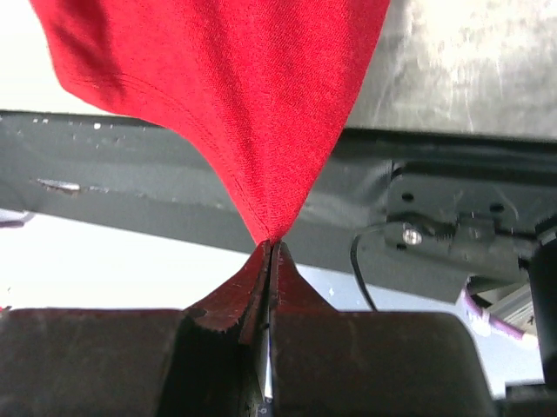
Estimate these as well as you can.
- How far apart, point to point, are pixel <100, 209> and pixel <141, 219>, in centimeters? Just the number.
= 4.6
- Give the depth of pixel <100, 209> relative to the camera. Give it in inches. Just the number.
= 12.4
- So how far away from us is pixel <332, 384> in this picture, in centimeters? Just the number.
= 2.9
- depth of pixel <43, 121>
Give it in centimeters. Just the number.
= 25.2
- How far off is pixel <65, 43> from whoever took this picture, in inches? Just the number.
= 7.0
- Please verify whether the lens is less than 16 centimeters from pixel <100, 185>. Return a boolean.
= False
